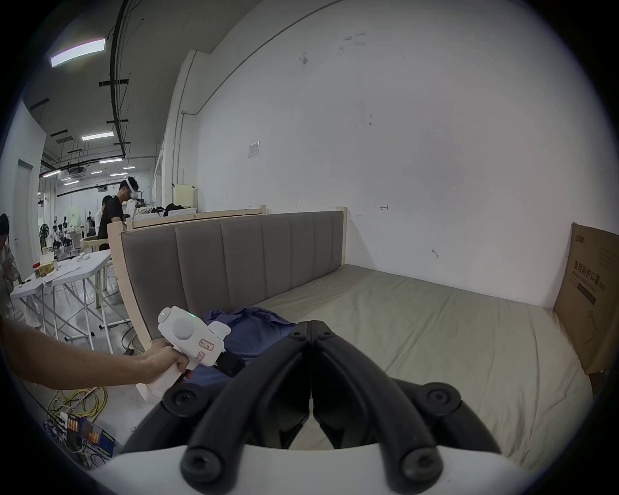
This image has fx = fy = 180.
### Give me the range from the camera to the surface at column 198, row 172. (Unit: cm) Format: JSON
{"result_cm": 310.7}

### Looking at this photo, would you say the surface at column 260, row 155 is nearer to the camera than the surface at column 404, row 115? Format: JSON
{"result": false}

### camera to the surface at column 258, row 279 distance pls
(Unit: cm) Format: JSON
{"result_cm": 71.0}

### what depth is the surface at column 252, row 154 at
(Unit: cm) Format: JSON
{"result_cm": 177.3}

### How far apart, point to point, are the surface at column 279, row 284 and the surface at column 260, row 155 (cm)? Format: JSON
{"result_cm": 146.8}

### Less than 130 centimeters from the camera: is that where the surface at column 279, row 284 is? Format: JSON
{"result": true}

